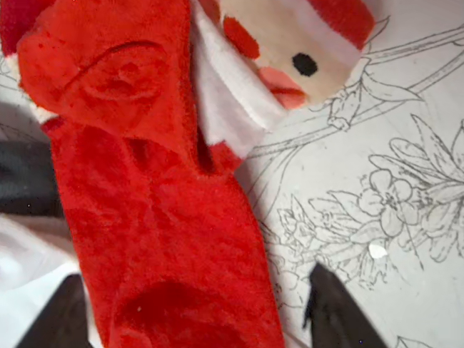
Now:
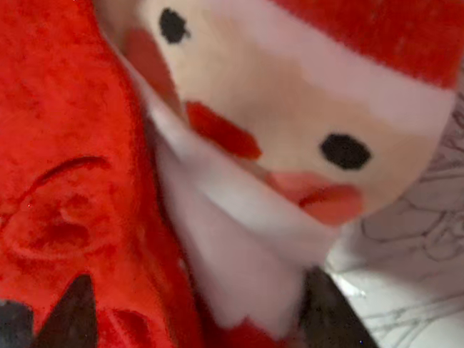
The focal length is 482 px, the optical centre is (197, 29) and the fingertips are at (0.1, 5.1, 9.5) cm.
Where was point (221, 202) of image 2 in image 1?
[226, 81]
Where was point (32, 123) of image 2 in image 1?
[120, 13]
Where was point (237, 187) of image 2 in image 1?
[238, 73]
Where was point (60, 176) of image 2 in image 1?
[126, 49]
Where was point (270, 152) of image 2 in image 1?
[264, 56]
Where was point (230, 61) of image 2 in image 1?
[257, 1]
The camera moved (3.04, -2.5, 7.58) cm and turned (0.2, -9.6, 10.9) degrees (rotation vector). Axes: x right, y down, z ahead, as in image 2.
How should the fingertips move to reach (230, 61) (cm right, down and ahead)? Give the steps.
Match in image 1: (257, 1)
Lens distortion: small, but non-square pixels can throw off triangulation
Depth ≈ 8.8 cm
Right of the camera = (x - centre x) · depth / focal length = (230 - 197) · 8.8 / 482 = 0.6 cm
Down from the camera = (y - centre y) · depth / focal length = (61 - 29) · 8.8 / 482 = 0.6 cm
From the fingertips = (right, down, depth) - fingertips = (0.6, 0.6, 8.8) - (0.1, 5.1, 9.5) = (0.5, -4.5, -0.7) cm
Between the fingers? no
